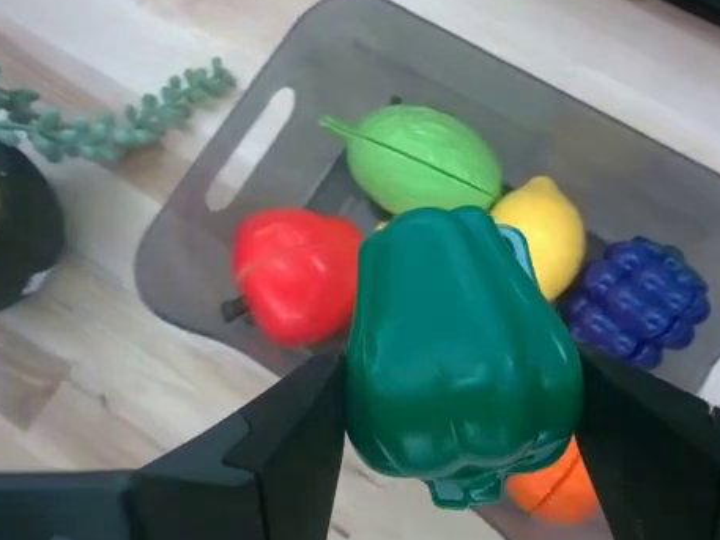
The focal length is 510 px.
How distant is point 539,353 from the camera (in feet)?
0.277

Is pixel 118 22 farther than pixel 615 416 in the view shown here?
Yes

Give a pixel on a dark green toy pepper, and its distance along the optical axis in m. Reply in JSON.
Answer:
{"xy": [462, 336], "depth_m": 0.084}

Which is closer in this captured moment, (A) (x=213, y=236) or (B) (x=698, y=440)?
(B) (x=698, y=440)

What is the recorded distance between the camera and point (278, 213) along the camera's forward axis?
0.706 feet

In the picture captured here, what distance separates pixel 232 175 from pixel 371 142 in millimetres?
92

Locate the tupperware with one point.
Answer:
(219, 178)

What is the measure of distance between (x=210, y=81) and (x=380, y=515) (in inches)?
9.23

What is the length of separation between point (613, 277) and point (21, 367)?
0.941ft

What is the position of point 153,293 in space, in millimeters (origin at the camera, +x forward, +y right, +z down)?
(184, -71, 8)

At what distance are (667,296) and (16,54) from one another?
36.1 centimetres

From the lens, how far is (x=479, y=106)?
20.5 cm

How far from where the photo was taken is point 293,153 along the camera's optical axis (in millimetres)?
271

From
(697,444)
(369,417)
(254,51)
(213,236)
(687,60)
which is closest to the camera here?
(697,444)

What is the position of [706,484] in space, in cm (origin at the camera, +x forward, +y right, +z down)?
(5.8, 4.2, 2.6)

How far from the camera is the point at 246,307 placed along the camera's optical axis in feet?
0.694

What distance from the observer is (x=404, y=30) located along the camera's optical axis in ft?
0.631

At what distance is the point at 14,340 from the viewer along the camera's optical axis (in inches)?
10.97

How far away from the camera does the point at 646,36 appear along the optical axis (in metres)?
0.250
